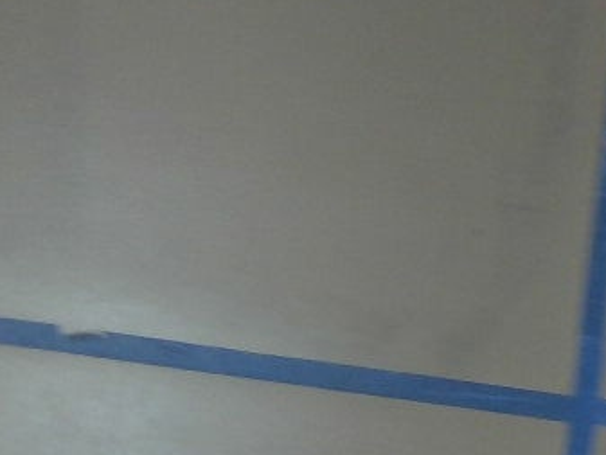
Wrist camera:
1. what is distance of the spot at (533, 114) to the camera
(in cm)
28.4 centimeters
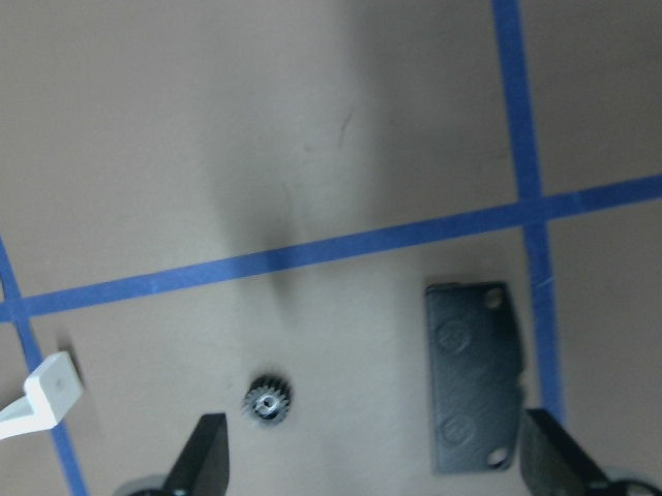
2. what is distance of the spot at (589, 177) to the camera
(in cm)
19.6 centimeters
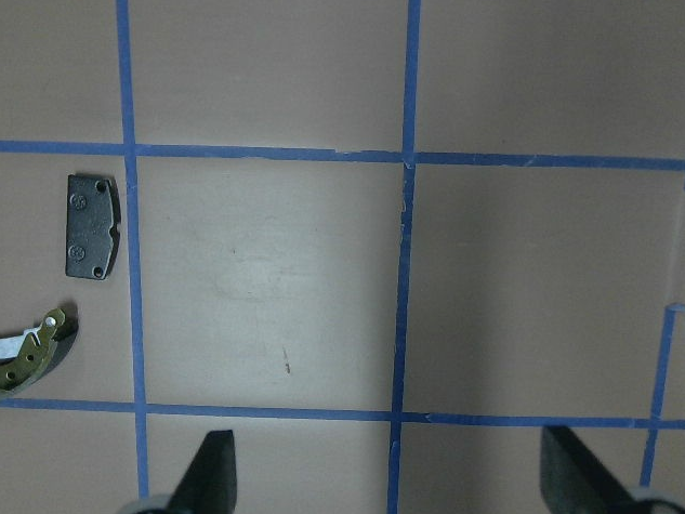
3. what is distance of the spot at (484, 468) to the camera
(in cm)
47.6 centimeters
